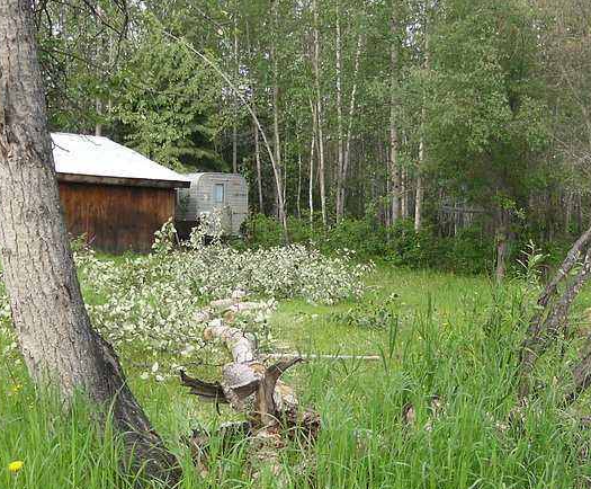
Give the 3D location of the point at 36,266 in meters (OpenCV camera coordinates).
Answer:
(-1.21, 0.10, 3.03)

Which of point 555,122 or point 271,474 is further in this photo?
point 555,122

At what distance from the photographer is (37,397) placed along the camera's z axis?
9.91 feet

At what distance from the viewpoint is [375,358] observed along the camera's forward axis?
6.02 m

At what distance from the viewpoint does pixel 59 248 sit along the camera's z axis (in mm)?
3095

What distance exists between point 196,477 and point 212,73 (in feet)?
75.9

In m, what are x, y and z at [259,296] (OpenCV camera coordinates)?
(-0.64, 0.94, 11.51)

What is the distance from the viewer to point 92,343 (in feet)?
10.4

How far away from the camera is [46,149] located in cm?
313

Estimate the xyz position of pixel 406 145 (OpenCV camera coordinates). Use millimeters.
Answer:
(3599, -3179, 20544)

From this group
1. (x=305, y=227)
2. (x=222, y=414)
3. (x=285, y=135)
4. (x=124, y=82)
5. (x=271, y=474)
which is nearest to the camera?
(x=271, y=474)

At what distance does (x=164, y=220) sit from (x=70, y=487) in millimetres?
16670

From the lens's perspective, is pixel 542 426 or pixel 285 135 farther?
pixel 285 135

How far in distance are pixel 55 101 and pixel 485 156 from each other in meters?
14.5

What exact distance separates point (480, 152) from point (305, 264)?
8065mm

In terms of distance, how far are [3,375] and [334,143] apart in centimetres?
2695

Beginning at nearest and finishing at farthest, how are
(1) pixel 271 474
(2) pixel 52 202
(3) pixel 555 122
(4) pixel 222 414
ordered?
(1) pixel 271 474 < (2) pixel 52 202 < (4) pixel 222 414 < (3) pixel 555 122

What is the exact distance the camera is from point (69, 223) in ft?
58.5

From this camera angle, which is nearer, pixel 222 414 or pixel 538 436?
pixel 538 436

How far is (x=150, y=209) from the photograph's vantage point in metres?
18.9

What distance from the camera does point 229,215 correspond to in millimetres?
25964

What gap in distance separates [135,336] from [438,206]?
2210cm

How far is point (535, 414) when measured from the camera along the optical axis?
303cm
